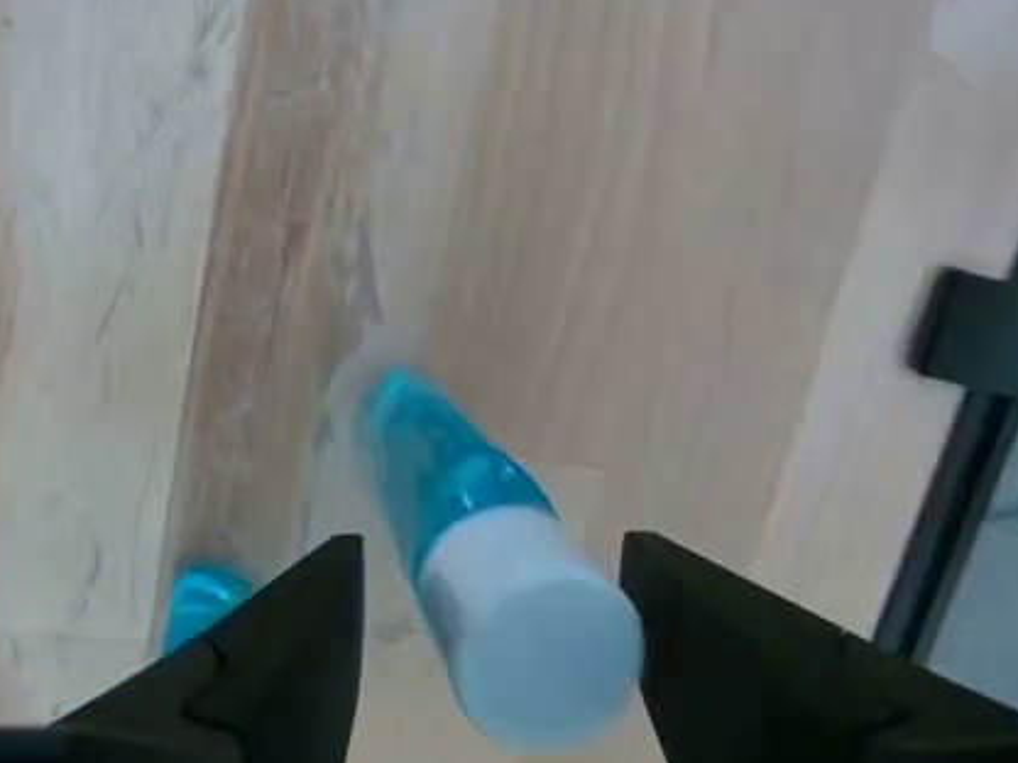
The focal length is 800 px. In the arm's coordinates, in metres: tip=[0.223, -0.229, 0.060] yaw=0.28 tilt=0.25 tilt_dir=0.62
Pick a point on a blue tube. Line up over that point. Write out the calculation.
Blue tube: pixel (483, 549)
Where the gripper would land: (488, 558)
Gap right in the image ~ -0.005 m
Gap up in the image ~ 0.008 m
Image right, in the arm's axes = (cos(yaw), sin(yaw)) = (cos(0.28), sin(0.28)) = (0.961, 0.276)
Image up, in the arm's axes = (-sin(yaw), cos(yaw)) = (-0.276, 0.961)
Move = gap right * image right + gap up * image up = -0.005 * (0.961, 0.276) + 0.008 * (-0.276, 0.961) = (-0.007, 0.006) m
Goal = tip + move = (0.223, -0.229) + (-0.007, 0.006) = (0.216, -0.223) m
Distance to move = sqrt((-0.007)**2 + 0.006**2) = 0.009 m
Lined up before the move (within 0.02 m)? 0.009 < 0.02, so yes
